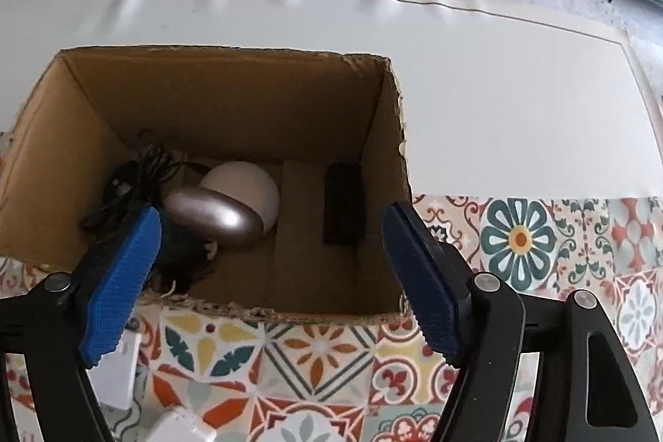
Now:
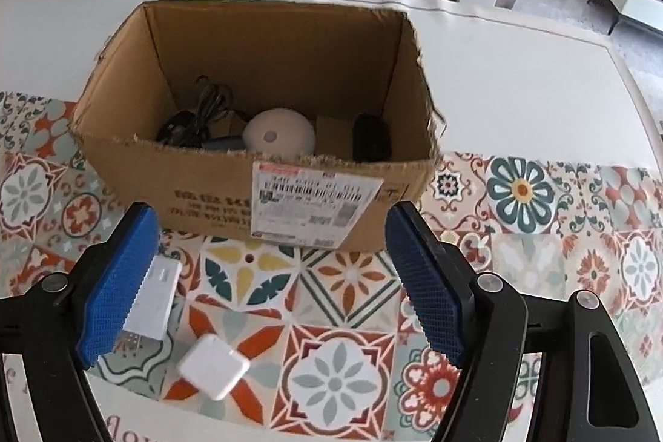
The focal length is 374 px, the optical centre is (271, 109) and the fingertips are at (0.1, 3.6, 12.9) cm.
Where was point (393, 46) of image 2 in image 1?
[372, 96]
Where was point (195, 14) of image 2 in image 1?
[123, 63]
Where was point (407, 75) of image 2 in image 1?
[387, 129]
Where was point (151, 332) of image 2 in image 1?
[116, 402]
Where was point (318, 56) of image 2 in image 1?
[279, 107]
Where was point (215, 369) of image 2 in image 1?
out of view
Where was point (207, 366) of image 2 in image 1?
[174, 439]
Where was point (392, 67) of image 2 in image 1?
[371, 116]
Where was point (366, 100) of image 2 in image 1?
[341, 146]
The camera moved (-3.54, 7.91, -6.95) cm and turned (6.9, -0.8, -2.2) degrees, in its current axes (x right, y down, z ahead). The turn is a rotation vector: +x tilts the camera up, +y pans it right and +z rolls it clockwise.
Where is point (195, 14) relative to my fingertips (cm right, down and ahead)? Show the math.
In image 1: (123, 63)
Lens distortion: small
Without the rotation = (123, 63) rotated by (-6.9, 0.8, 2.2) degrees = (131, 103)
Shift in y = 103 - 14 = 89 px
Pixels from centre = 103 - 109 = -6 px
Depth = (focal length * move down - pixels from centre * move ahead) / shift = (374 * 7.91 - (-6) * (-6.95)) / 89 = (2958.34 - 41.7) / 89 = 2916.64 / 89 = 32.8 cm
Right of the camera ~ -6.9 cm
Down from the camera ~ -8.7 cm
From the fingertips = (right, down, depth) - fingertips = (-6.9, -8.7, 32.8) - (0.1, 3.6, 12.9) = (-7.0, -12.3, 19.9) cm
Would the fingertips close on that exact spot? no
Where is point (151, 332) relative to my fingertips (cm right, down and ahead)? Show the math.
In image 1: (116, 402)
Lens distortion: too large to triangulate
Depth by eye ~ 26.3 cm
Right of the camera ~ -10.1 cm
Down from the camera ~ 18.8 cm
From the fingertips = (right, down, depth) - fingertips = (-10.1, 18.8, 26.3) - (0.1, 3.6, 12.9) = (-10.2, 15.2, 13.4) cm
Would the fingertips close on that exact spot? no
